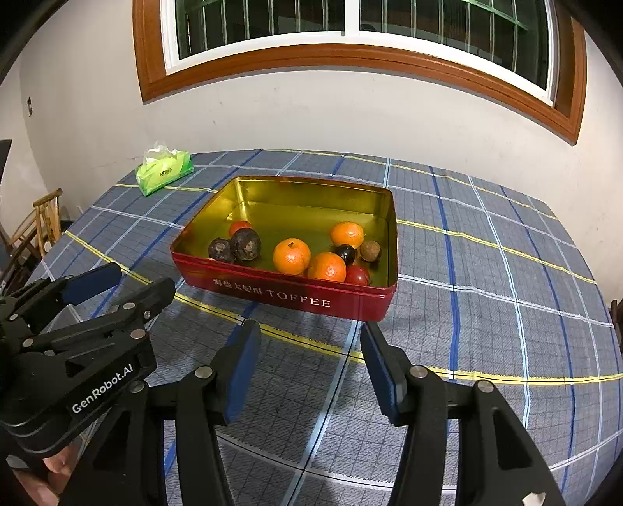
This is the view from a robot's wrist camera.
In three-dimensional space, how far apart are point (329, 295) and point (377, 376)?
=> Estimated: 12.2 centimetres.
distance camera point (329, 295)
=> Estimated at 20.4 centimetres.
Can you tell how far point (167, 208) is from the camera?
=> I'd say 38.3 centimetres.
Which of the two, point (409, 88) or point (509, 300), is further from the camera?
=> Probably point (409, 88).
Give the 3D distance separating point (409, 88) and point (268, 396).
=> They're about 69.2 centimetres apart.
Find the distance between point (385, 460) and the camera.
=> Its depth is about 13.2 centimetres.
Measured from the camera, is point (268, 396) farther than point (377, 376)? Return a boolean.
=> True
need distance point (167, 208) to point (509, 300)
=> I'd say 56.5 centimetres.
